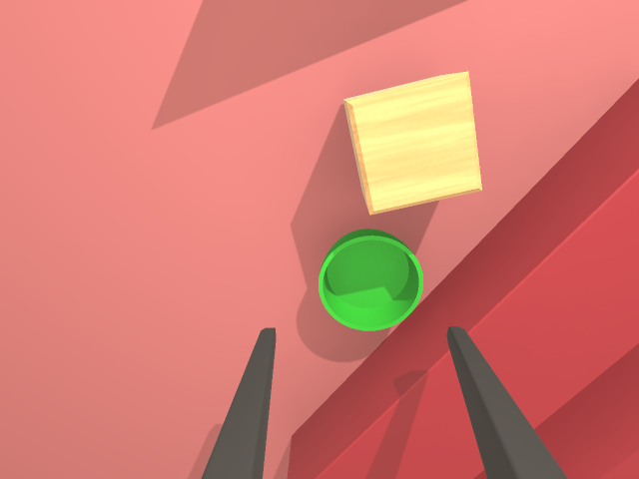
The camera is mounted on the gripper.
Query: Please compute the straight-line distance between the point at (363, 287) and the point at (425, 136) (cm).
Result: about 5.9 cm
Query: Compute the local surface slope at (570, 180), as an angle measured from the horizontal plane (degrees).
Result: about 90 deg
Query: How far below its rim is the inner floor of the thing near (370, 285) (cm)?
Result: about 1.0 cm
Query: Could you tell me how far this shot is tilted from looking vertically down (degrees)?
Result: about 19 deg
